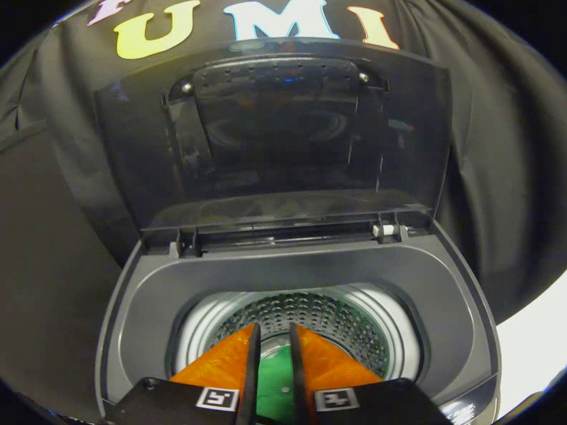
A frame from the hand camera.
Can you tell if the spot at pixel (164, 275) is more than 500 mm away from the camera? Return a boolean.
False
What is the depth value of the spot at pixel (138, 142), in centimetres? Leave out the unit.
19.4
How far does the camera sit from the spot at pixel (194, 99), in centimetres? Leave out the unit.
17.9
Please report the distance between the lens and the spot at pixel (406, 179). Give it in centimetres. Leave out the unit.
22.8
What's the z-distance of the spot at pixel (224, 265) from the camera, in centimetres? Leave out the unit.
21.6
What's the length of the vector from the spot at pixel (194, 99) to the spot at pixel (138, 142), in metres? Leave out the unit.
0.075
